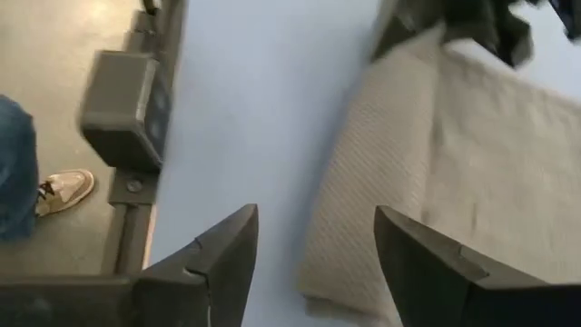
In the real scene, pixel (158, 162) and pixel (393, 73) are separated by 169 millimeters, point to point.
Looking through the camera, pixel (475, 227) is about 201 millimeters away.
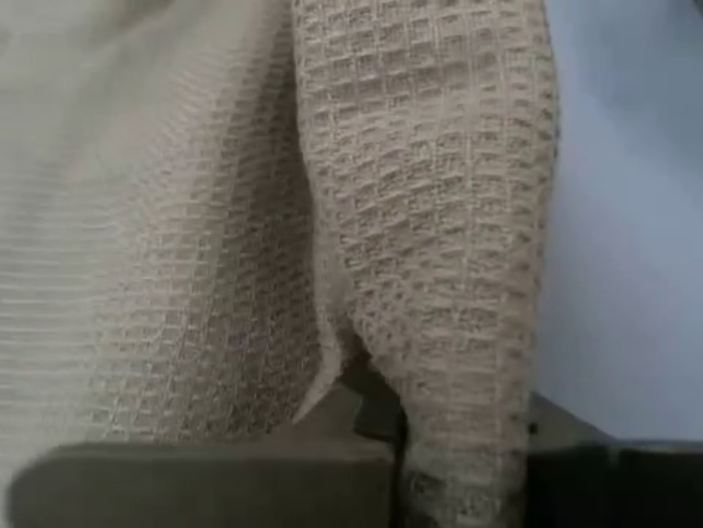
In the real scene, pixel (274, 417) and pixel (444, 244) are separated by 56 millimeters, point to point.
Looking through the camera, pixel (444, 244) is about 79 millimeters away.
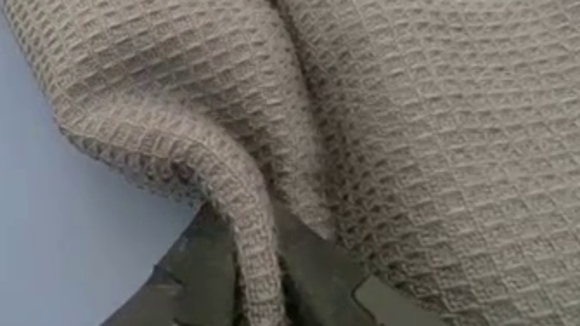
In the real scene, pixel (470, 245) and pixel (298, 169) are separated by 34 millimeters, point to point.
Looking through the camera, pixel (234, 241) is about 87 millimeters away.
